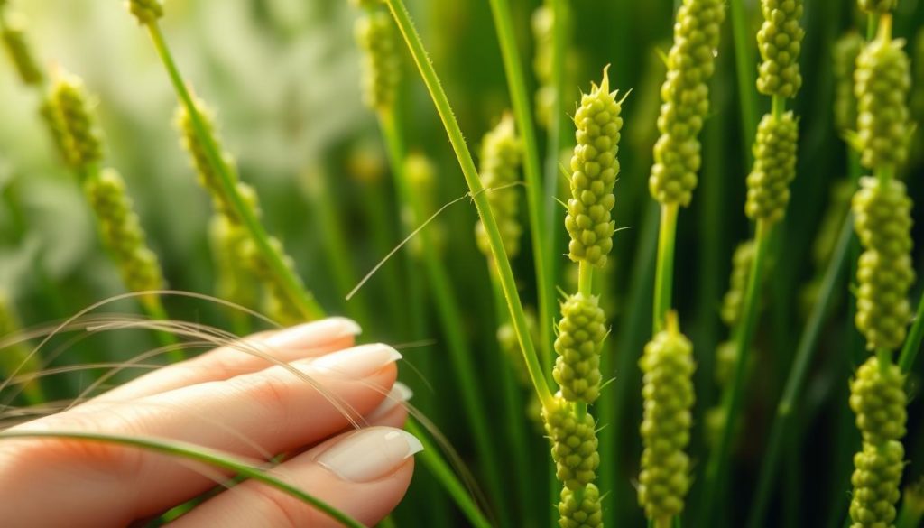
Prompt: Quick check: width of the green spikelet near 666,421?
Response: 0.9 centimetres

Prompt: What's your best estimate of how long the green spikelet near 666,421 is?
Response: 3.9 centimetres

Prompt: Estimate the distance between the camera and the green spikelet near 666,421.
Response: 27.2 centimetres

